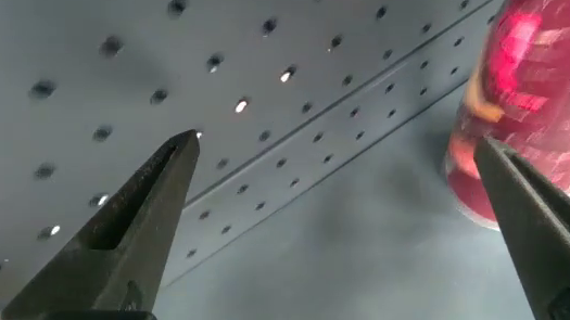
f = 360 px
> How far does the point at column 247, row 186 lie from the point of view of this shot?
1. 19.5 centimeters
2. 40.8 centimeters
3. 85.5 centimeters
1
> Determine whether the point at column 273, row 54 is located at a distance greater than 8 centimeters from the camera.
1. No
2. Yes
2
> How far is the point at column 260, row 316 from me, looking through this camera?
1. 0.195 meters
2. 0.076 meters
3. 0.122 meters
1
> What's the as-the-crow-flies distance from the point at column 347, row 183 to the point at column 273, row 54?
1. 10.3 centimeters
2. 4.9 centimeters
1
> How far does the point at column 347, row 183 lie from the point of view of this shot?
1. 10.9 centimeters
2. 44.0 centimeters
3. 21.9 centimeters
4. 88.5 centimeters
3
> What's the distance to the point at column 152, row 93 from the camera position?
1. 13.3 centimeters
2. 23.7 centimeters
1
